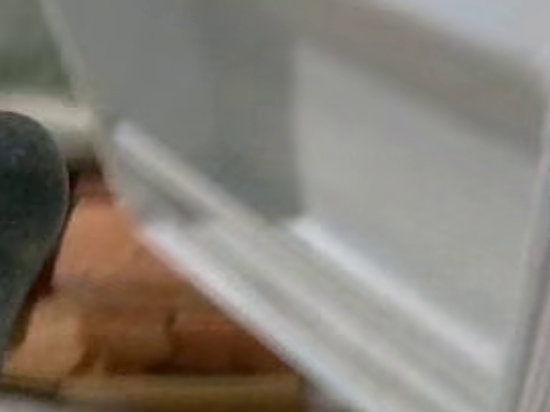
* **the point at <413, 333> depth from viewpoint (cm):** 53.9
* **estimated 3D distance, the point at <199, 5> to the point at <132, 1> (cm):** 4.1
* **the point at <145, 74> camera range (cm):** 53.9
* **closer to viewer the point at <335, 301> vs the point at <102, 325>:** point at <335, 301>
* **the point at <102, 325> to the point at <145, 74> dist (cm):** 35.7
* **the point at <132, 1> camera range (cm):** 49.0
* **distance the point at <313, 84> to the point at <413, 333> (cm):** 17.2
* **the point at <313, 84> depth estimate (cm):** 48.8
